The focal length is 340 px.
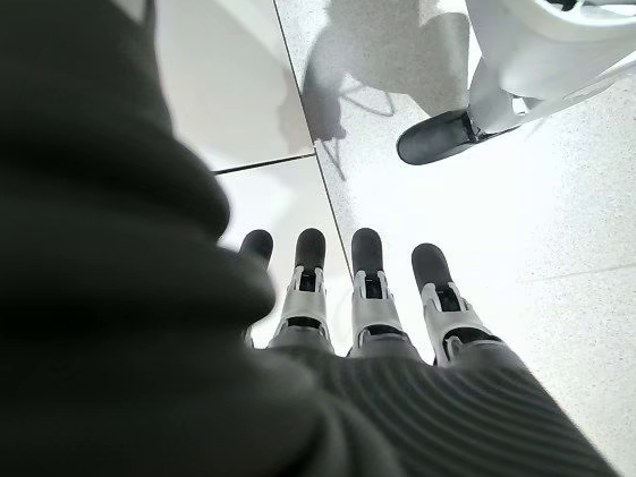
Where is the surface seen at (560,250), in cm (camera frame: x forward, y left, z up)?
(54.6, -38.5, -2.0)

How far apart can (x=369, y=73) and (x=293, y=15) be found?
6.23 inches

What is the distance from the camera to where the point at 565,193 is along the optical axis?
52.7 centimetres

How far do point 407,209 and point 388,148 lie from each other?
4.24 inches

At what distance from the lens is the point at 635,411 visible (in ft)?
1.843

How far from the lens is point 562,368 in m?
0.586

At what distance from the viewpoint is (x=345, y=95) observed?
0.560 metres

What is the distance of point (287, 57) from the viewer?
47.1 centimetres

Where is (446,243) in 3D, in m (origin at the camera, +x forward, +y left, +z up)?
(0.585, -0.220, -0.007)

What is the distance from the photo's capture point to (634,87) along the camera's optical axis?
475 mm

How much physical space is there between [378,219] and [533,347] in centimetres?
34.4

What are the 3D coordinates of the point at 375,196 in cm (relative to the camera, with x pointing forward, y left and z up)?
(58.9, -10.1, 7.4)

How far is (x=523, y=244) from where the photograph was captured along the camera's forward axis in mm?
556

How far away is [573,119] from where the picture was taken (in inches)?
19.82

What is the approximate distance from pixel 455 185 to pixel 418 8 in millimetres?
277

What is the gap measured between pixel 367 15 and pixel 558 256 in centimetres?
48.8

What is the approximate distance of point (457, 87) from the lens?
0.525 m

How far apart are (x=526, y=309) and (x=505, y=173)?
0.233 metres
